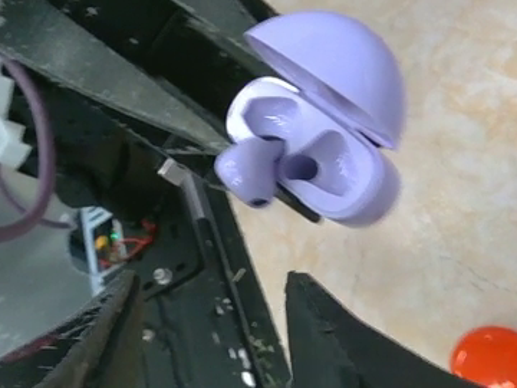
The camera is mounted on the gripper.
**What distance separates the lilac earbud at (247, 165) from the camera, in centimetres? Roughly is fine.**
13 cm

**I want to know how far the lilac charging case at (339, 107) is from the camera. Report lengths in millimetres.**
125 mm

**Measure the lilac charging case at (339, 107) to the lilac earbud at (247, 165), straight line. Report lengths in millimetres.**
25 mm

